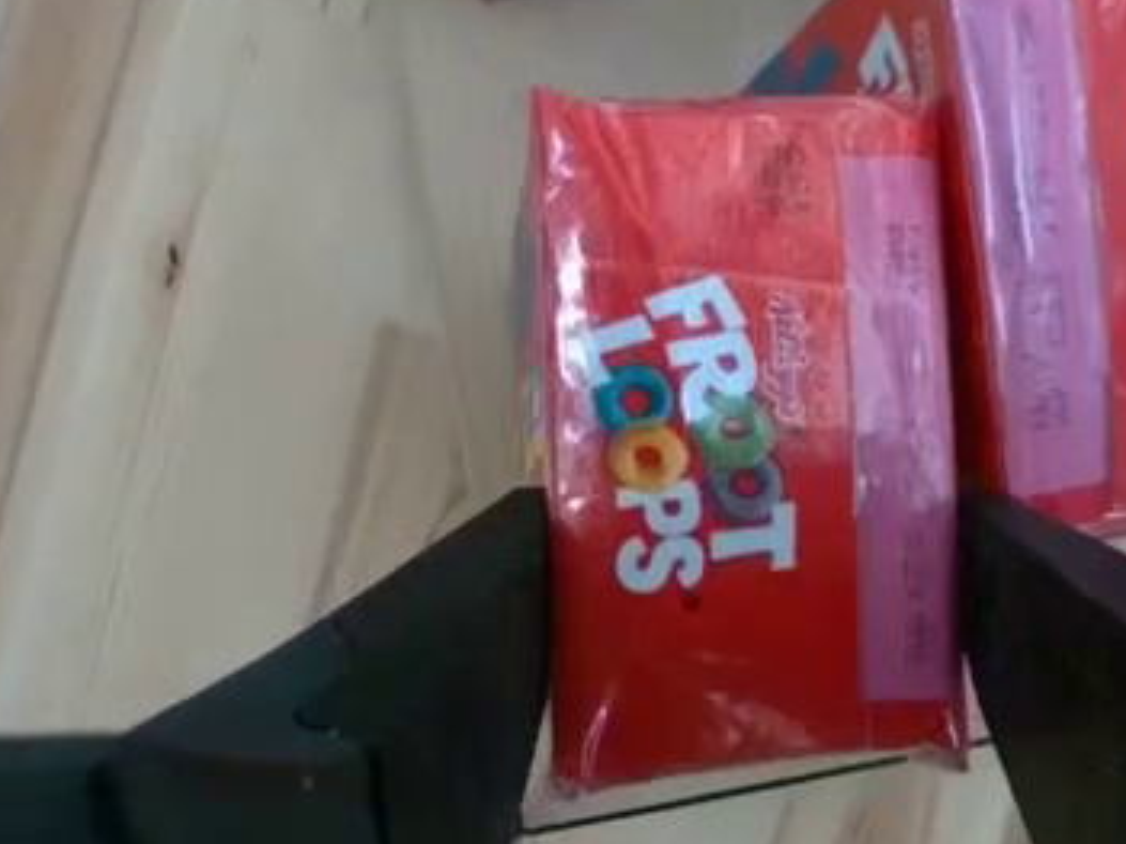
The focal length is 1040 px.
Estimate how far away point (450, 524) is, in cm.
25.3
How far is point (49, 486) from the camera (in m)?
0.24
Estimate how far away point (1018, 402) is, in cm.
9.8
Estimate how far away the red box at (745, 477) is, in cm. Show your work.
True size: about 6.2 cm
Opposite edges: (727, 101), (760, 758)
Apparent size = sqrt((760 - 727)^2 + (758 - 101)^2) = 658 px
Depth = focal length * true size / apparent size = 1040 * 6.2 / 658 = 9.8 cm
